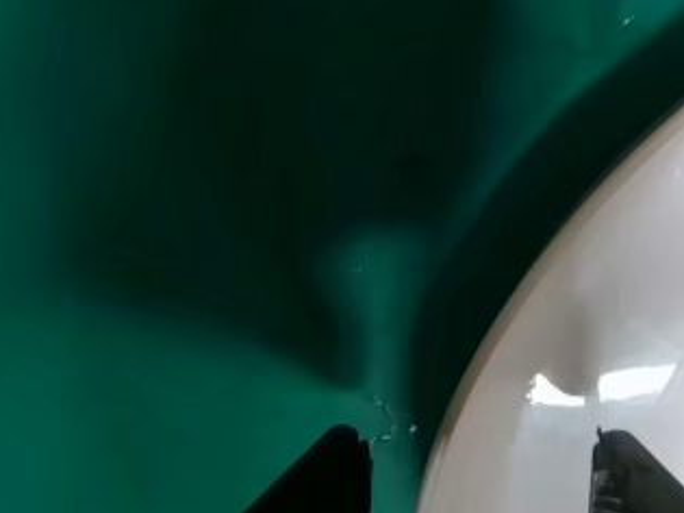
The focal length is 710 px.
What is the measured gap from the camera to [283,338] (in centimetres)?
10.4

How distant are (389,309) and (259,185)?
0.080ft

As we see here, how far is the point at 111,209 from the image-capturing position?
99mm

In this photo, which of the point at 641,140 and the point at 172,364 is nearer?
the point at 641,140

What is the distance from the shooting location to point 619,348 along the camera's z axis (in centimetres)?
9.8

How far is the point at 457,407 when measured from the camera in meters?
0.11

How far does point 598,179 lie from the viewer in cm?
8.9

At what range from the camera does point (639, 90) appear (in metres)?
0.08

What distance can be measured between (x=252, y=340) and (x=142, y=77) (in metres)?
0.04

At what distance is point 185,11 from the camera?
0.284 feet

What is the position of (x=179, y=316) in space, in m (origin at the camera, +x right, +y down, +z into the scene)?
(-0.022, 0.008, 0.106)

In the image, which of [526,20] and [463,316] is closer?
[526,20]

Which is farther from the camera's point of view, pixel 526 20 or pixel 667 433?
pixel 667 433

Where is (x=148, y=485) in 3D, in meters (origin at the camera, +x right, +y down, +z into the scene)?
(-0.029, 0.036, 0.120)

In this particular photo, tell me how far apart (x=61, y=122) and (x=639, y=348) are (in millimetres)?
83

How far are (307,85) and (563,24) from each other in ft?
0.10

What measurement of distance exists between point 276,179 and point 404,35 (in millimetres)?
25

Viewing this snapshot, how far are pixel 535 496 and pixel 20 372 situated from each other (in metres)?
0.08

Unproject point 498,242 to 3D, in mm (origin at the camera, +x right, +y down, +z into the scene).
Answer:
(21, -2, 94)

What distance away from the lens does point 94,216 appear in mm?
100

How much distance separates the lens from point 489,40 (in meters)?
0.08
